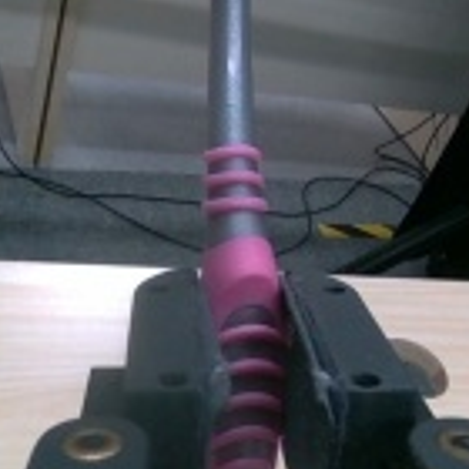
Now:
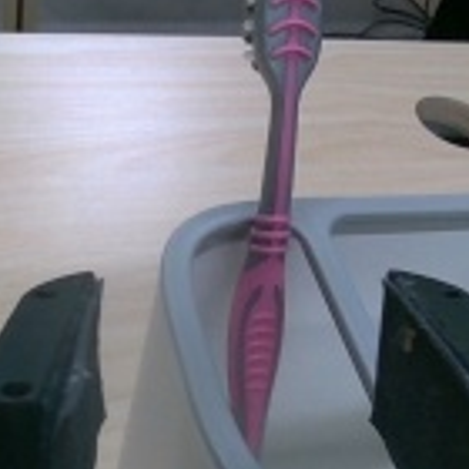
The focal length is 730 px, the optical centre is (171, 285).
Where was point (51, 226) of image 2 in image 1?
out of view
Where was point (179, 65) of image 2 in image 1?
hidden
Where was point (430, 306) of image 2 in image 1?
on the gripper
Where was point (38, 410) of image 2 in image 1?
on the gripper
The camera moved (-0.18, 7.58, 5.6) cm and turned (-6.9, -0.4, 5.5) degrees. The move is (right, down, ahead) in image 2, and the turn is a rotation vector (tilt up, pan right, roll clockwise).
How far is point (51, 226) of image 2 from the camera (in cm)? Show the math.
Same point in image 1: out of view, so can't triangulate
Estimated depth ~ 30.3 cm
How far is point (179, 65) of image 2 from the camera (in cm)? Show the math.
Same point in image 1: hidden, so can't triangulate
Estimated depth ~ 40.3 cm
